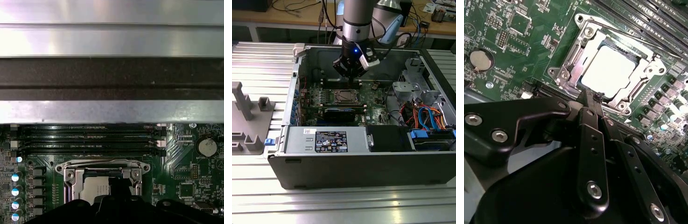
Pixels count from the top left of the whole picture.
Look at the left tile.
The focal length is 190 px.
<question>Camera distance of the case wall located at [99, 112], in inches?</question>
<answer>approximately 2.1 in</answer>
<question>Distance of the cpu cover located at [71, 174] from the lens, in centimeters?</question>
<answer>approximately 19.3 cm</answer>
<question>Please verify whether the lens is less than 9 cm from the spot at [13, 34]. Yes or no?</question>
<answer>no</answer>
